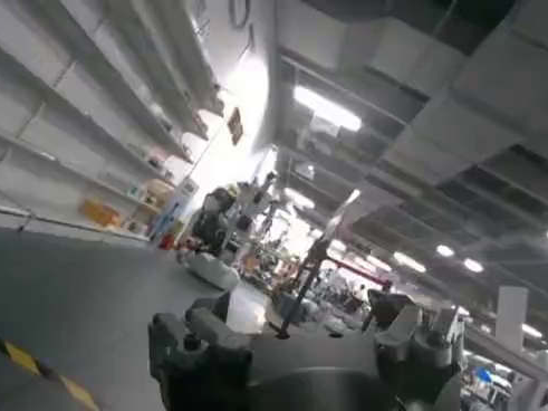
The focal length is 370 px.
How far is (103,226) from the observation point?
3.04 metres

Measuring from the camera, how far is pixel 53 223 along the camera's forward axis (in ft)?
7.40

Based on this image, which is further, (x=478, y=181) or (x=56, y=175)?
(x=478, y=181)

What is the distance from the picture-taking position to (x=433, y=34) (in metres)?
4.14

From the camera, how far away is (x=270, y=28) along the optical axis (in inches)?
200.72

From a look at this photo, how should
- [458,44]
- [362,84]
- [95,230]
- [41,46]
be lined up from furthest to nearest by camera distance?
[362,84] > [458,44] > [95,230] > [41,46]

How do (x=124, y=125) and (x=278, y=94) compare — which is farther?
(x=278, y=94)

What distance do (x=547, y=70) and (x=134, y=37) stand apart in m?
3.32

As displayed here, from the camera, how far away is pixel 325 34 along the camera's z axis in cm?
495.0

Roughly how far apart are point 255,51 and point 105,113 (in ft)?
9.05

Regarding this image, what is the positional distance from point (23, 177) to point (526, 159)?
5794 millimetres

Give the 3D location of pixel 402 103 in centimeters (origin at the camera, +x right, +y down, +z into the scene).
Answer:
(190.2, -150.9, 543.0)

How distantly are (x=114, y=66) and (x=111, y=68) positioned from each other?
55 mm

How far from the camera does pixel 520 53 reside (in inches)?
121.37

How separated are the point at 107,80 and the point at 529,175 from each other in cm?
531.7

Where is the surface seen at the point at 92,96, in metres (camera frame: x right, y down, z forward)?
(-1.220, -0.728, 2.518)

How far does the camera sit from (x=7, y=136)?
1.86 m

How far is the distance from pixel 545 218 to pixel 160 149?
5678 mm

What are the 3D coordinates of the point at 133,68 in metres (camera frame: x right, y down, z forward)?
(-1.053, -1.023, 2.812)

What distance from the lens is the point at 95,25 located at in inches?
89.55

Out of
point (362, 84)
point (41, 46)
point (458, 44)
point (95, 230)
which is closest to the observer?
point (41, 46)

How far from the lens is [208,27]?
3.49 m

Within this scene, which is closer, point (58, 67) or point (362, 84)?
point (58, 67)
